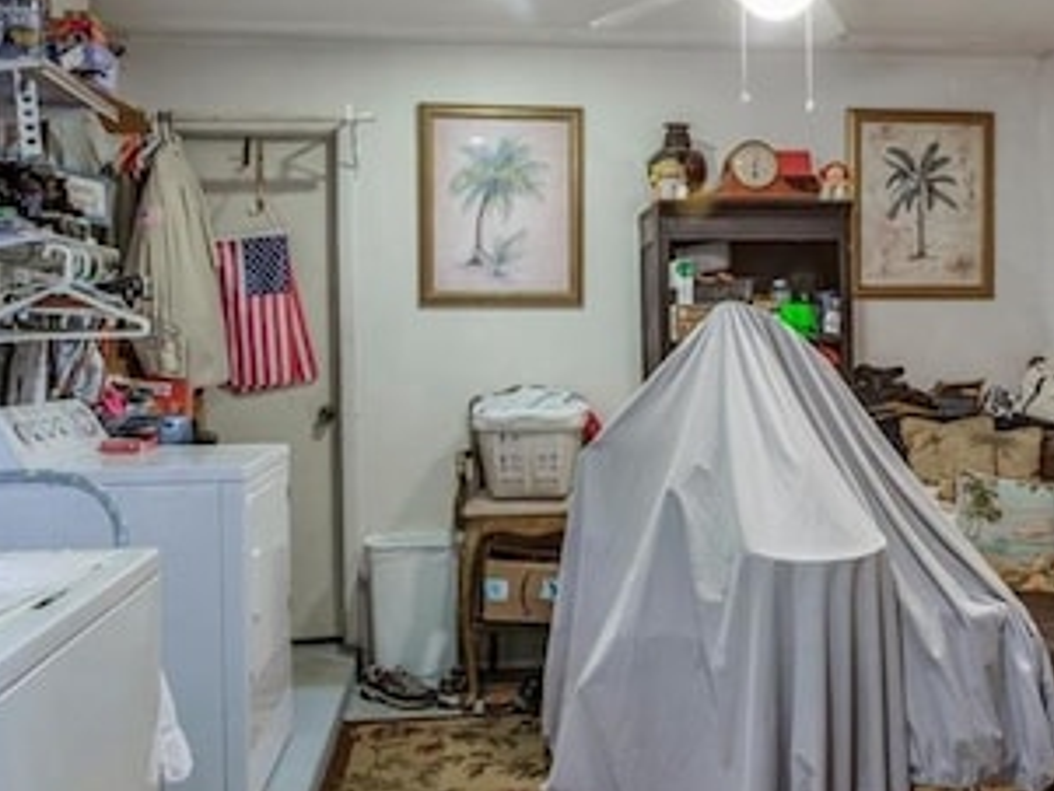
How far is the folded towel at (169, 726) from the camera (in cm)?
196.3
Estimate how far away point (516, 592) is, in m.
4.008
